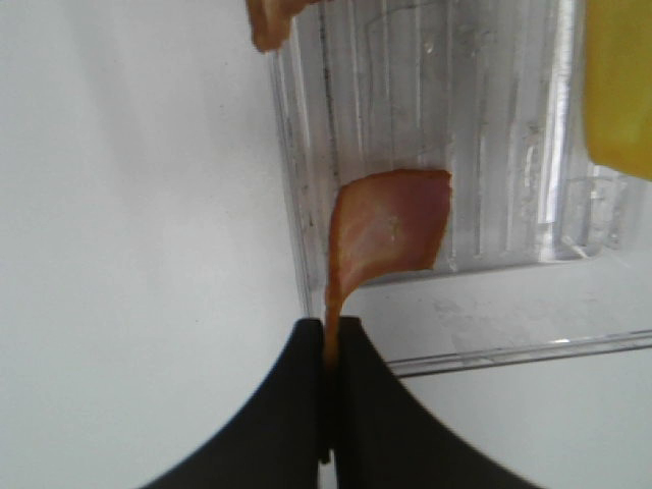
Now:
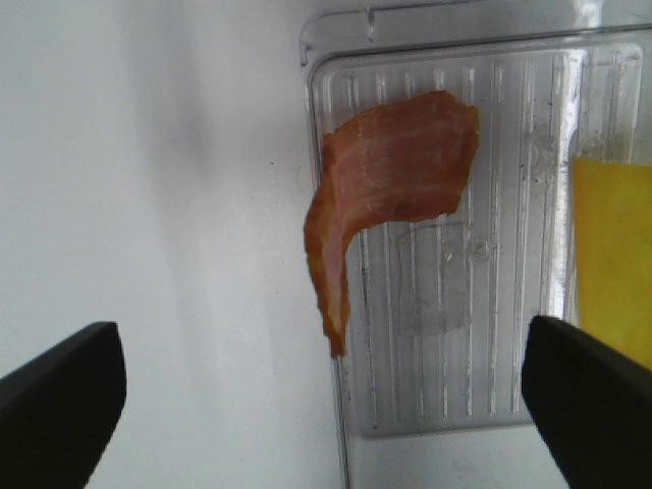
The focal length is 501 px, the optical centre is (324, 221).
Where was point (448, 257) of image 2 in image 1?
[429, 49]
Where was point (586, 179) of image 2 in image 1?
out of view
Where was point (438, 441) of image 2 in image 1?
[418, 290]
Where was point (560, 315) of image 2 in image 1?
[562, 124]
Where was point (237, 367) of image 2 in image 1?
[177, 205]
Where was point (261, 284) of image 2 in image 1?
[196, 93]
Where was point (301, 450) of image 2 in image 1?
[261, 307]
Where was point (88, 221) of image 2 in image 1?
out of view
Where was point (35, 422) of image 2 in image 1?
on the gripper
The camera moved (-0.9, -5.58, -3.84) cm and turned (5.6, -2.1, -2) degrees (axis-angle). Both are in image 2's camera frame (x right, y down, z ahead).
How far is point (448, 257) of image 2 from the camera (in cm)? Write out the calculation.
In image 1: (429, 49)
Lens distortion: small
With the camera's turn undone = (429, 49) rotated by (-5.6, 2.1, 2) degrees = (450, 105)
Disparity in y = 105 - 257 = -152 px
Pixels from centre = 105 - 221 = -116 px
Depth = (focal length * move down - pixels from centre * move ahead) / disparity = (501 * (-5.58) - (-116) * (-3.84)) / (-152) = (-2795.58 - 445.44) / (-152) = -3241.02 / (-152) = 21.3 cm
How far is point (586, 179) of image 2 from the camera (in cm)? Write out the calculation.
In image 1: out of view, so can't triangulate
Depth by eye: about 19.9 cm
